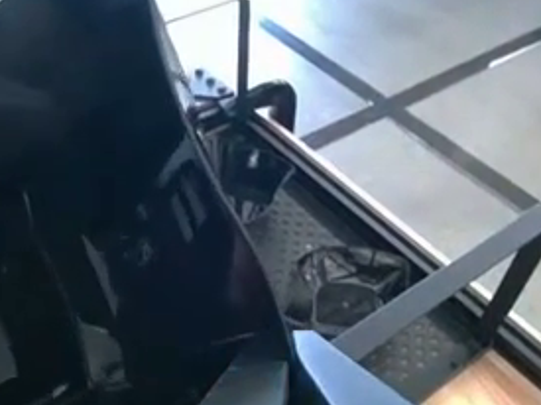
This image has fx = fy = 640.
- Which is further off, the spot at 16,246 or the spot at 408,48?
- The farther one is the spot at 408,48.
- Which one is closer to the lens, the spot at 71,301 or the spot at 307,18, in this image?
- the spot at 71,301
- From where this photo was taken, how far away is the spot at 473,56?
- 2.45 m or so.
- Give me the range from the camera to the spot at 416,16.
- The depth is 2.65 m.
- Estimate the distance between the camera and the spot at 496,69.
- 2.39 m, roughly.
